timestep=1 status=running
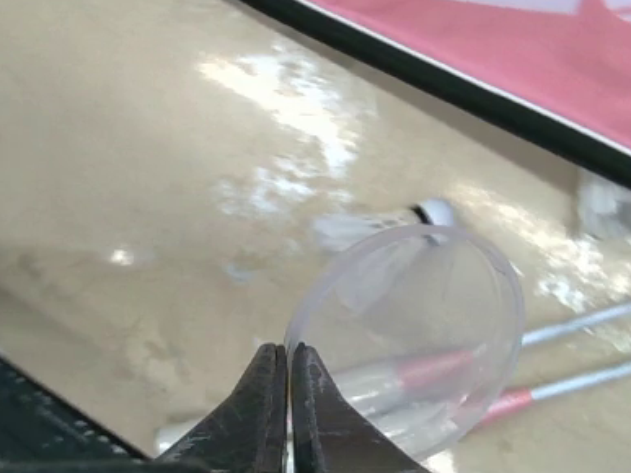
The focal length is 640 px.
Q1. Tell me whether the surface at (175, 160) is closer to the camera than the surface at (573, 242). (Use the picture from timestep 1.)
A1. no

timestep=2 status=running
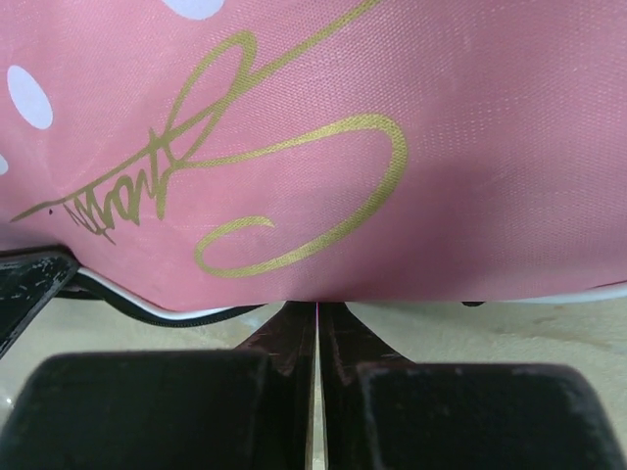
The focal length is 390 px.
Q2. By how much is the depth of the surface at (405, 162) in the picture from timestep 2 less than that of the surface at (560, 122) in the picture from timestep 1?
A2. 0.241 meters

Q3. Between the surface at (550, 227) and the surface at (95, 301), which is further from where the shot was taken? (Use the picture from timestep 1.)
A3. the surface at (95, 301)

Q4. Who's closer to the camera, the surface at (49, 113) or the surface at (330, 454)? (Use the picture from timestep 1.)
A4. the surface at (330, 454)

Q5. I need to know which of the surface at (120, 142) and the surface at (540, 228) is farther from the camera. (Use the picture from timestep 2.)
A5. the surface at (120, 142)

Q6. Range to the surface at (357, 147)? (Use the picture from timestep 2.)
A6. around 0.087 meters

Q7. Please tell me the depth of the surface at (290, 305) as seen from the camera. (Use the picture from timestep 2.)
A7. around 0.114 meters

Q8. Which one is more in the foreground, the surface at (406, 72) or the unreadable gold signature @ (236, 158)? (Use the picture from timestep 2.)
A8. the surface at (406, 72)

